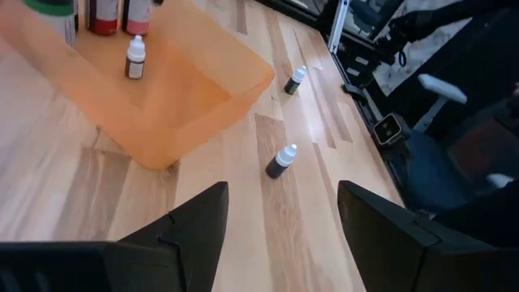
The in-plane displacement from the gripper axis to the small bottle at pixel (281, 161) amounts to 1.2 cm to the right and 5.5 cm down.
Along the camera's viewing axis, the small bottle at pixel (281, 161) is 28.6 cm out.
